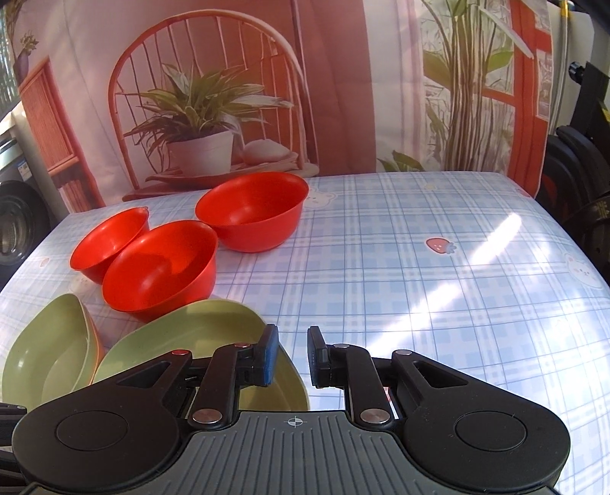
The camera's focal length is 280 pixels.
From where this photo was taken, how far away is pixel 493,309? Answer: Around 18.9 cm
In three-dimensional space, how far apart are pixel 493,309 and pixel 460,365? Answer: Around 6.3 cm
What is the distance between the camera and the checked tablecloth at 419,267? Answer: Around 23.8 cm
